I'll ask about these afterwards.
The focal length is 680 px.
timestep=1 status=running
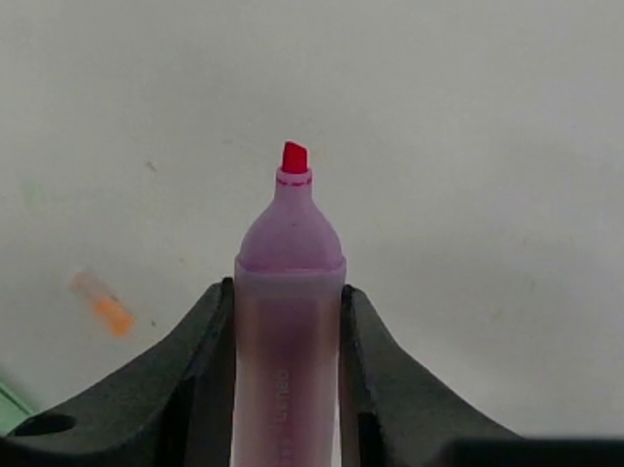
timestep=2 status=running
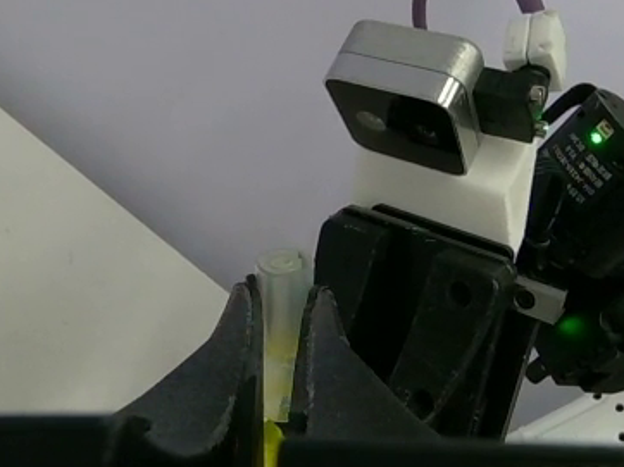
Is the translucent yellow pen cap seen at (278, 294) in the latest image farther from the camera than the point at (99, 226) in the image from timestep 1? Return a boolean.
False
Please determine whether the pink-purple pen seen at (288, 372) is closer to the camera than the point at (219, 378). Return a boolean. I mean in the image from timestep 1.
False
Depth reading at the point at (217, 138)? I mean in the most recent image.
771 millimeters
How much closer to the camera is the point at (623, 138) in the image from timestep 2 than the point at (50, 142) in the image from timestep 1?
106 millimeters
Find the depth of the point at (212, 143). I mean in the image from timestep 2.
776 millimeters
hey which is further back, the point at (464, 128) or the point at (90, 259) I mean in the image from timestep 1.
The point at (464, 128)
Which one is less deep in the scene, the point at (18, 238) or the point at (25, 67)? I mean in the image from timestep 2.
The point at (18, 238)
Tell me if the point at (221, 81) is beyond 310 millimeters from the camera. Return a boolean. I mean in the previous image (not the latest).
True
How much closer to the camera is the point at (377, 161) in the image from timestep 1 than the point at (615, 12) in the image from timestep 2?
179 millimeters
